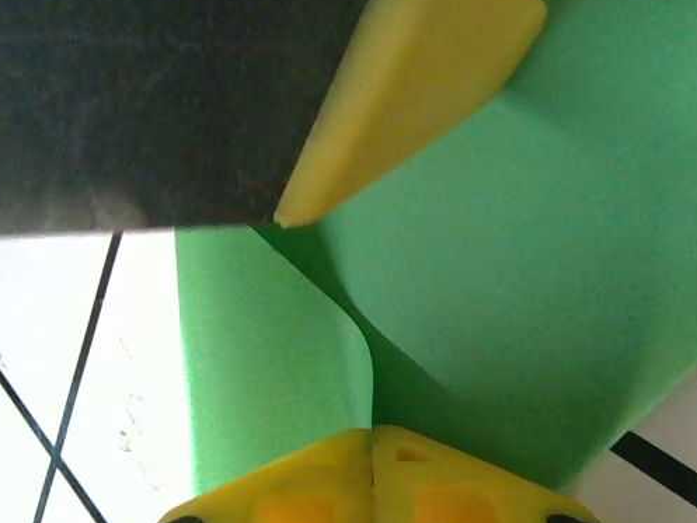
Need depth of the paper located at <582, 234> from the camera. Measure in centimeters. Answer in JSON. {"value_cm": 7.6}
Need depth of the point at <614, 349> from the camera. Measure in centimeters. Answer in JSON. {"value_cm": 7.4}
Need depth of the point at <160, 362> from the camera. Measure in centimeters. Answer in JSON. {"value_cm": 13.4}
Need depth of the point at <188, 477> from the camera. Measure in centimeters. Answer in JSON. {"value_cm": 12.8}
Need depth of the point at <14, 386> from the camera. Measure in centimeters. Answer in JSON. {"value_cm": 18.0}
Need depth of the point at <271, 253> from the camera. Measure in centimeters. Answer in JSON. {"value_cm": 11.1}
